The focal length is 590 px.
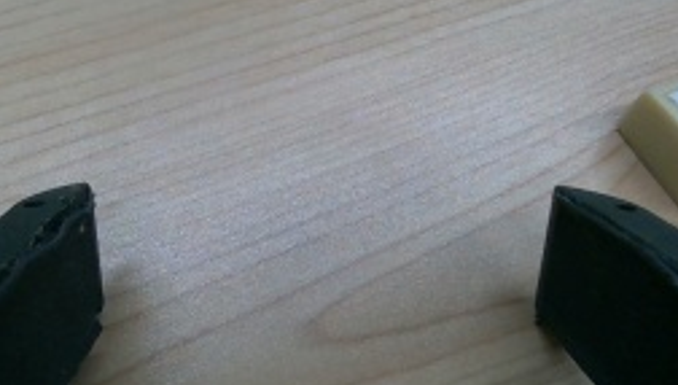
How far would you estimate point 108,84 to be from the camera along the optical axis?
0.397 feet

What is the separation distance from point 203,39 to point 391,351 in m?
0.08

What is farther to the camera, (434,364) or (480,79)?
(480,79)

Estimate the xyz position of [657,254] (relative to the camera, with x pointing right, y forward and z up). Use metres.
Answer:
(0.037, 0.073, -0.007)

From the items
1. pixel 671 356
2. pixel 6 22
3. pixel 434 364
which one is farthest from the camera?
pixel 6 22

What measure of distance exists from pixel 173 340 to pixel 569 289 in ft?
0.21

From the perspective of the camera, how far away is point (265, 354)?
0.10 m

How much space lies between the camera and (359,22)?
0.449ft

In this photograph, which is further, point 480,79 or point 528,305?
point 480,79

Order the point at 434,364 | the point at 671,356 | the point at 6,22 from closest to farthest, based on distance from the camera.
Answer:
the point at 671,356
the point at 434,364
the point at 6,22

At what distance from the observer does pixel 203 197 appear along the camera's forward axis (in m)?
0.11

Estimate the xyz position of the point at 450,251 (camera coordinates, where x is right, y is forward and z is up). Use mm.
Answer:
(20, 112, -11)

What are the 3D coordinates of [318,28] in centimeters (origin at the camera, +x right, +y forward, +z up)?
(-0.5, 13.5, 3.8)

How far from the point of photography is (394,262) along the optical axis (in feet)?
0.36

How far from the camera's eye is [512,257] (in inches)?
4.46

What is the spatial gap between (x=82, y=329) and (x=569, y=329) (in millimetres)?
71

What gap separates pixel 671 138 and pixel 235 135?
8.3 centimetres

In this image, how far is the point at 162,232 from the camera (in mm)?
107

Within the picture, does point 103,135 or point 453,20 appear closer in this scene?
point 103,135

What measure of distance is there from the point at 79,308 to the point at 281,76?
0.225ft

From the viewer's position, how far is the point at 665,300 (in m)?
0.07

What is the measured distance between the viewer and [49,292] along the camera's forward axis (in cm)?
7.0

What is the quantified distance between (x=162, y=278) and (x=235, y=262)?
1.3 centimetres
